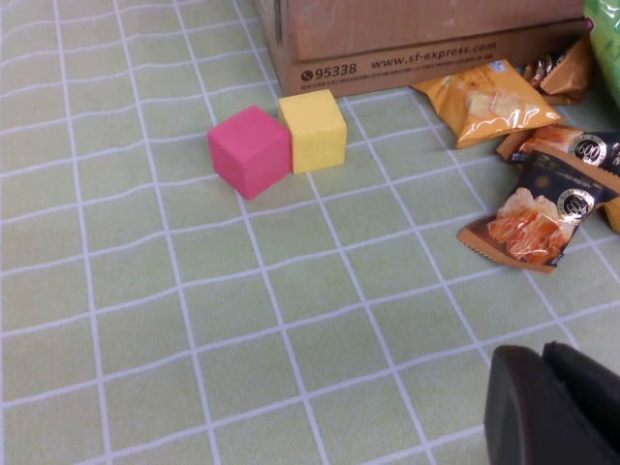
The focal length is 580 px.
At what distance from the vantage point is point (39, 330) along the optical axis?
32.4cm

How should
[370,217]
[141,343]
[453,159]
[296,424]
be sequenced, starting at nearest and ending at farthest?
[296,424] < [141,343] < [370,217] < [453,159]

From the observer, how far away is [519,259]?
0.349 metres

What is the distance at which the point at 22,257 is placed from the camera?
0.353m

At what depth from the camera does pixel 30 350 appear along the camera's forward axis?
0.317 m

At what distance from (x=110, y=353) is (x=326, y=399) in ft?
0.388

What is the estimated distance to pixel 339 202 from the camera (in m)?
0.382

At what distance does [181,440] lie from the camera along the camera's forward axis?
11.38 inches

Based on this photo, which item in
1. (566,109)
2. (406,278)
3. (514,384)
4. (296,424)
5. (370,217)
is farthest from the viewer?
(566,109)

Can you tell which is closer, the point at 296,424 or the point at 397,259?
the point at 296,424

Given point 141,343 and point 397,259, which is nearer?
point 141,343

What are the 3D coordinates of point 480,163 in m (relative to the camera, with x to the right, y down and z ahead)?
(0.120, -0.054, 0.404)

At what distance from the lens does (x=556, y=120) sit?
0.391m

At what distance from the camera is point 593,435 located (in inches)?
3.12

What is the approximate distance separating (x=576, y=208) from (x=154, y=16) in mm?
372

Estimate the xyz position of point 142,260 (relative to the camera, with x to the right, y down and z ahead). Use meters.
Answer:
(-0.098, 0.011, 0.352)

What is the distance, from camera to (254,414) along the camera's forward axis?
0.975 feet

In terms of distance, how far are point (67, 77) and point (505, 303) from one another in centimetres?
35.9

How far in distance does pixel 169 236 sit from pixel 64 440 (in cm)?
12.9

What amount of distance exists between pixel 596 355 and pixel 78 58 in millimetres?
423

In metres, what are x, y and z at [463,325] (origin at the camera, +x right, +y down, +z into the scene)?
(0.088, 0.048, 0.329)

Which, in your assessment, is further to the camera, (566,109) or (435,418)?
(566,109)

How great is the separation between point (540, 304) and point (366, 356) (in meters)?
0.106
